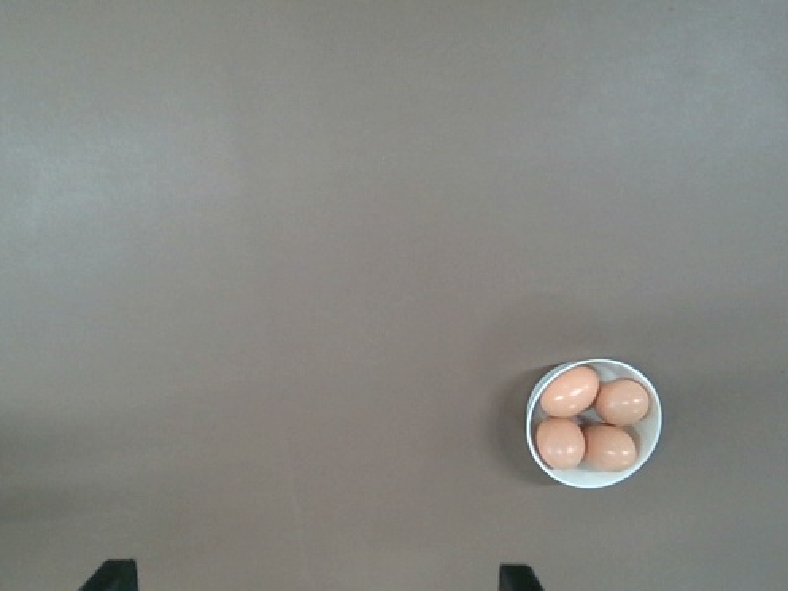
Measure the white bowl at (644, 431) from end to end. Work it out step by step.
Real span ~ 11.6 cm
Endpoints: (526, 423), (661, 423)
Span in pixels = 661 - 526 = 135 px
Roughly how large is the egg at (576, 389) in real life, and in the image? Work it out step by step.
Real span ~ 5.6 cm
Endpoints: (541, 407), (598, 379)
Span in pixels = sqrt((598 - 541)**2 + (407 - 379)**2) = 64 px
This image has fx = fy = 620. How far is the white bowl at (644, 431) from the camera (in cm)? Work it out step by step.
Distance from the camera = focal length * real span / span in pixels = 620 * 11.6 / 135 = 53.3 cm
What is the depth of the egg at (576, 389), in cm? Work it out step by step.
Distance from the camera = focal length * real span / span in pixels = 620 * 5.6 / 64 = 54.2 cm
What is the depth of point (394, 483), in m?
0.593
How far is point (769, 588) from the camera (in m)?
0.614
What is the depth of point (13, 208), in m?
0.538
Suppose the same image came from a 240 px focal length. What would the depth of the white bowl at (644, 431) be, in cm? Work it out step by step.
Distance from the camera = focal length * real span / span in pixels = 240 * 11.6 / 135 = 20.6 cm
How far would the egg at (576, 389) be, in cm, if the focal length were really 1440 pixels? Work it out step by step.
Distance from the camera = focal length * real span / span in pixels = 1440 * 5.6 / 64 = 126.0 cm
